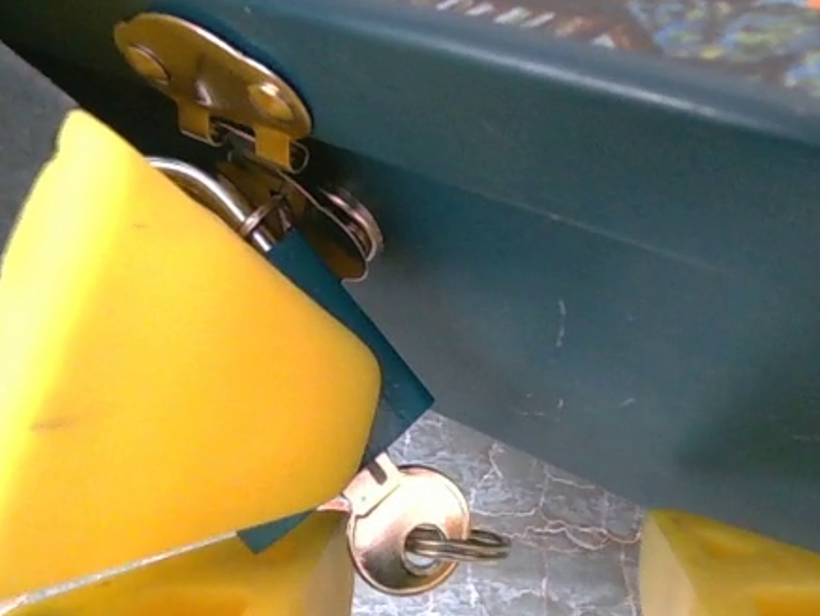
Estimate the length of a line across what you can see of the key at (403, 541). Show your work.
Real size: about 1.5 cm
Edges: (365, 577), (458, 490)
Size in the image = sqrt((458 - 365)^2 + (577 - 490)^2) = 127 px
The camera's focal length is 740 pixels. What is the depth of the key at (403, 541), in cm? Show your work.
Distance from the camera = focal length * real size / size in the image = 740 * 1.5 / 127 = 8.7 cm
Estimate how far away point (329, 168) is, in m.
0.083
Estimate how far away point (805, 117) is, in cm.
5.0
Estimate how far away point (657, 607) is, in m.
0.085
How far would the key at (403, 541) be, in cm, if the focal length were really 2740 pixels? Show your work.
Distance from the camera = focal length * real size / size in the image = 2740 * 1.5 / 127 = 32.4 cm
